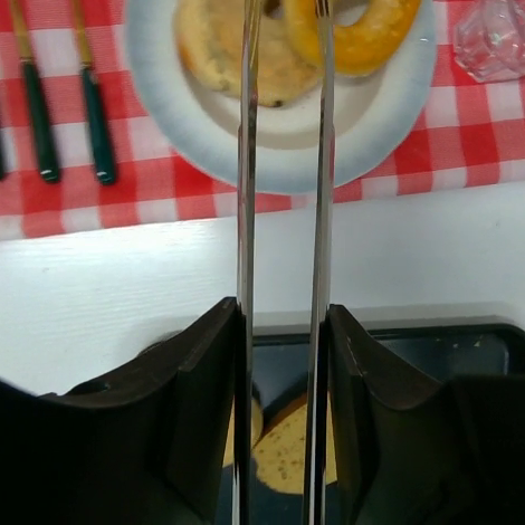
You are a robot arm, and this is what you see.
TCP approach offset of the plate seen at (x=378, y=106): 20.1 cm
